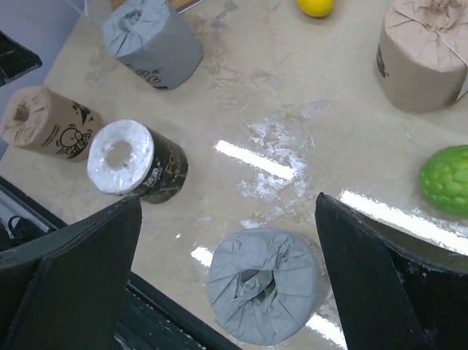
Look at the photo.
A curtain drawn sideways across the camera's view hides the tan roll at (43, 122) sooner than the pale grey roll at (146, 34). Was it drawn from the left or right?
left

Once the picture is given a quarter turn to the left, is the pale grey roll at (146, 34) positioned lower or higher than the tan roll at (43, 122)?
higher

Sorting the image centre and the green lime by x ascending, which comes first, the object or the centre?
the centre

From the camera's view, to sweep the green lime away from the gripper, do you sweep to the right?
yes

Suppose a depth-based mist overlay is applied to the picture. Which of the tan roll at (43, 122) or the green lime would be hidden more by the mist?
the tan roll

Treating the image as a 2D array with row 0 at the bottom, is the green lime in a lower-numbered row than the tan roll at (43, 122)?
yes

